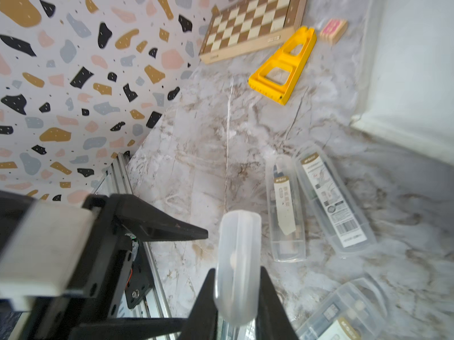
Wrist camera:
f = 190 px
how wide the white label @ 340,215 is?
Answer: roughly 25 millimeters
